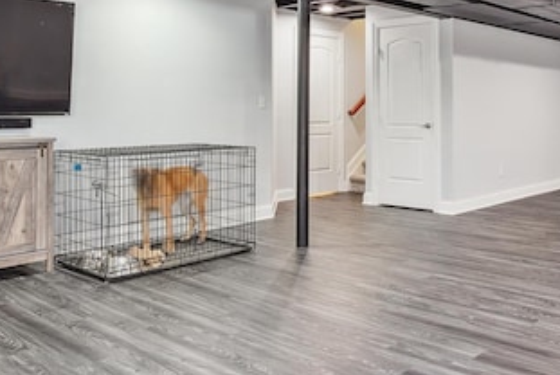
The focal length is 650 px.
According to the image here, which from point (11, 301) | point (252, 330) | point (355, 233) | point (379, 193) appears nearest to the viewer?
point (252, 330)

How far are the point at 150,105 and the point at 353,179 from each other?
12.8ft

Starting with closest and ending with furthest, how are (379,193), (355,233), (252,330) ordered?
1. (252,330)
2. (355,233)
3. (379,193)

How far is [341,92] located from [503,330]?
592cm

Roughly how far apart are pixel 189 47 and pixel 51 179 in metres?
1.85

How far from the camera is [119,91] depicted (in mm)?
5525

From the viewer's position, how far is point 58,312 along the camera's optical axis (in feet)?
12.9

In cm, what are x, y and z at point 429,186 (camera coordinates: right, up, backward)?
(171, 1, -722)

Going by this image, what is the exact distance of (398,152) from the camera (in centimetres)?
750

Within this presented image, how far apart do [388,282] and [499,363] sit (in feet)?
4.79

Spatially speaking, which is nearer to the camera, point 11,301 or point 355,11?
point 11,301

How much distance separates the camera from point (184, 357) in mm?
3184

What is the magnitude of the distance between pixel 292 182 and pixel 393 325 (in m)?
4.87

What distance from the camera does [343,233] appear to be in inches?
237

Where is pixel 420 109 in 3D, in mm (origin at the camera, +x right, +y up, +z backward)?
(1617, 899, -7224)

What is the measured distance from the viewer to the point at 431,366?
2926 millimetres

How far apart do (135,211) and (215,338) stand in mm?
2568

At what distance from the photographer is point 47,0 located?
194 inches

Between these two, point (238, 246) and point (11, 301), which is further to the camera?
point (238, 246)

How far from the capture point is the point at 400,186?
7518 mm

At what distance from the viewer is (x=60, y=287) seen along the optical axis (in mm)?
4477

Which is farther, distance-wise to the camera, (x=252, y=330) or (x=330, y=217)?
(x=330, y=217)

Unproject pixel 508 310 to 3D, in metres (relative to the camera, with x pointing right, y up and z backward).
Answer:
(1.33, -0.72, -3.65)
